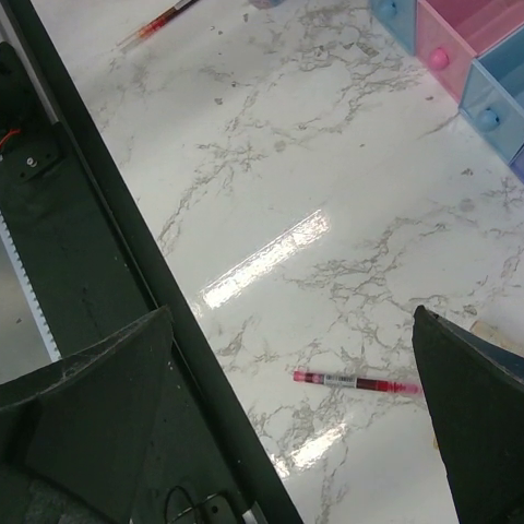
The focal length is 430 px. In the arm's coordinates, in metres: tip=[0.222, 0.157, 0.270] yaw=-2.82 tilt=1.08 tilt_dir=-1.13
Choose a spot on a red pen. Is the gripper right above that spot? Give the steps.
Red pen: at (337, 381)
Going straight down, the gripper lands at: (351, 340)
Gap right in the picture ≈ -0.012 m
Gap up in the picture ≈ -0.037 m
Picture right, in the arm's axes = (cos(yaw), sin(yaw)) = (cos(-2.82), sin(-2.82)) = (-0.949, -0.316)
Picture up, in the arm's axes = (-sin(yaw), cos(yaw)) = (0.316, -0.949)
Move = gap right · picture right + gap up · picture up = -0.012 · (-0.949, -0.316) + (-0.037) · (0.316, -0.949) = (0.000, 0.039) m
Goal = tip + move = (0.222, 0.157) + (0.000, 0.039) = (0.222, 0.196) m
Length of the move = √(0.000² + 0.039²) = 0.039 m
Lined up (within 0.02 m)? 0.039 ≥ 0.02, so no
